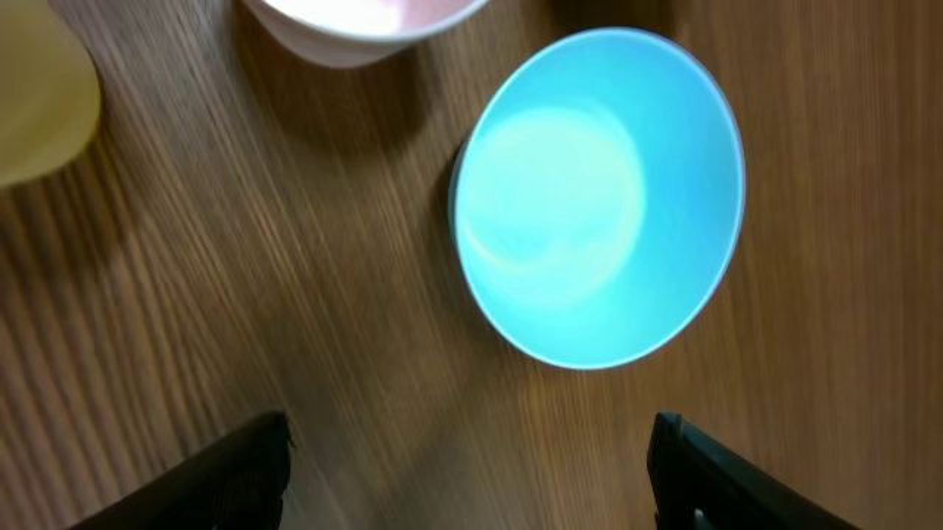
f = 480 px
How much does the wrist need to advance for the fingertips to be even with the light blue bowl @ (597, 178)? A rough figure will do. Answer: roughly 15 centimeters
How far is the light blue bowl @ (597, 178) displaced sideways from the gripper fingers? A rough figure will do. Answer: right 6 centimeters
